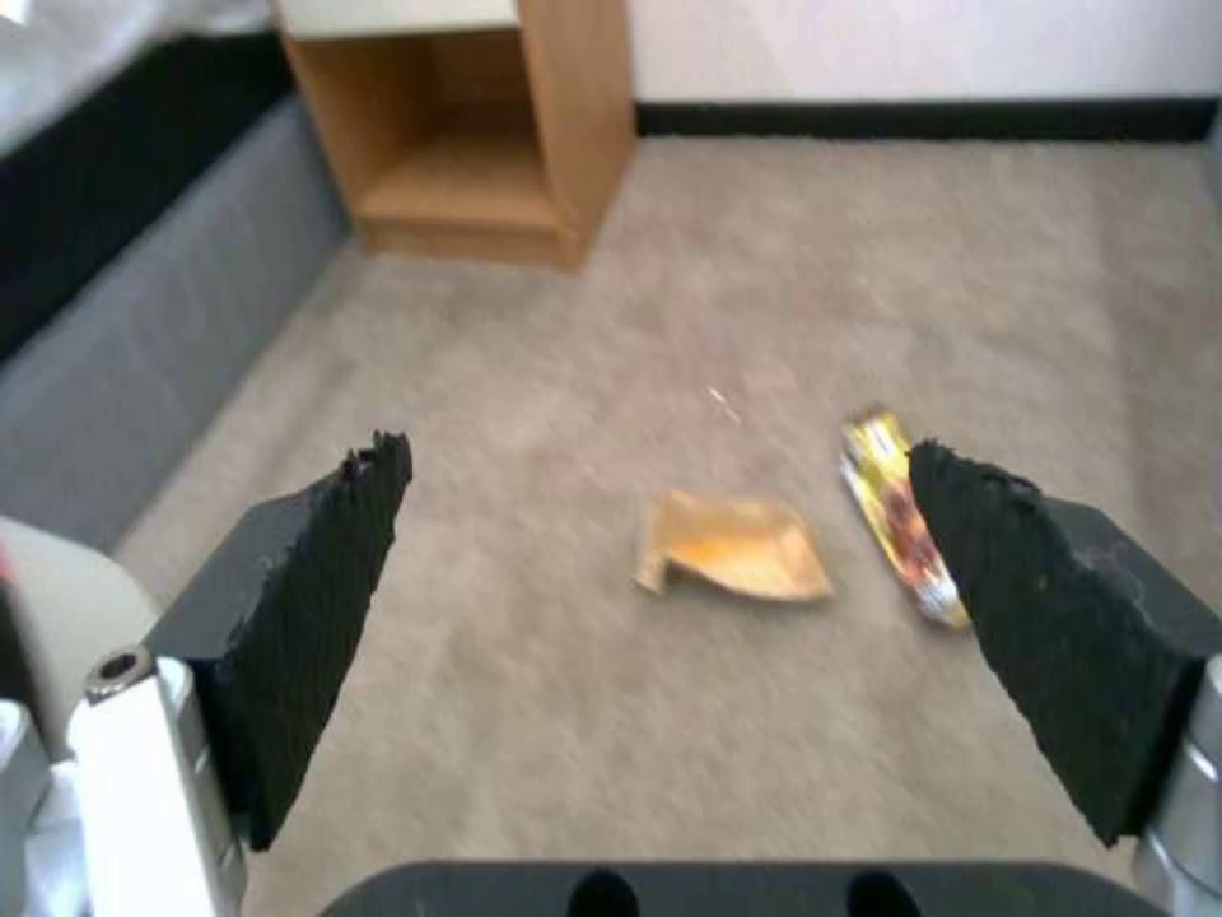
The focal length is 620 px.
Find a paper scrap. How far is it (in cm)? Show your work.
Position in the image: (736, 548)
Opposite edges: (643, 539), (817, 553)
Size in the image = √((817 − 643)² + (553 − 539)²) = 175 px
Physical size ≈ 16.2 cm
Depth = focal length × physical size / size in the image = 620 × 16.2 / 175 = 57.4 cm
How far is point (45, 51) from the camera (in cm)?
63.6
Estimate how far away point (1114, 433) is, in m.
0.638
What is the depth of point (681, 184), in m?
1.031
